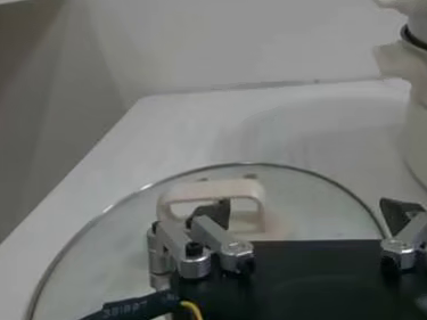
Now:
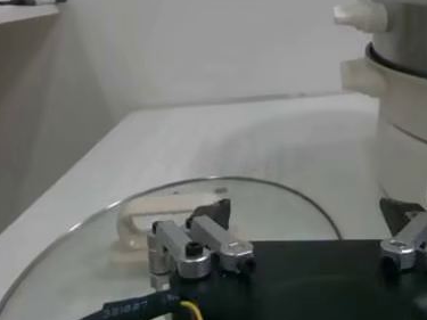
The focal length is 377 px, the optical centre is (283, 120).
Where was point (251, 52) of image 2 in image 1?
[265, 37]
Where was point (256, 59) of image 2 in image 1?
[271, 44]
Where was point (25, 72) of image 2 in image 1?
[32, 55]
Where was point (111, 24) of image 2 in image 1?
[122, 6]
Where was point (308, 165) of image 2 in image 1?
[332, 152]
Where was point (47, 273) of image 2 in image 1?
[79, 260]
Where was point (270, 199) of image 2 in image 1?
[299, 186]
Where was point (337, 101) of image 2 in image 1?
[353, 88]
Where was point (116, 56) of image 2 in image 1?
[127, 39]
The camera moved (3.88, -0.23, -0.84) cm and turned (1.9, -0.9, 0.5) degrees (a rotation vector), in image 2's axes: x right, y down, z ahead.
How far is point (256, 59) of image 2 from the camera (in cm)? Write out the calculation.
In image 1: (271, 44)
Lens distortion: small
Without the rotation = (271, 44) rotated by (-1.9, 0.9, -0.5) degrees = (276, 57)
Shift in x = 276 - 256 = 20 px
Pixels from centre = 276 - 283 = -7 px
Depth = (focal length * move right - pixels from centre * move ahead) / shift = (377 * 3.88 - (-7) * (-0.84)) / 20 = (1462.76 - 5.88) / 20 = 1456.88 / 20 = 72.8 cm
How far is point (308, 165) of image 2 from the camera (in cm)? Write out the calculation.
In image 1: (332, 152)
Lens distortion: small
Without the rotation = (332, 152) rotated by (-1.9, 0.9, -0.5) degrees = (339, 164)
Shift in x = 339 - 308 = 31 px
Pixels from centre = 339 - 283 = 56 px
Depth = (focal length * move right - pixels from centre * move ahead) / shift = (377 * 3.88 - 56 * (-0.84)) / 31 = (1462.76 - (-47.04)) / 31 = 1509.8 / 31 = 48.7 cm
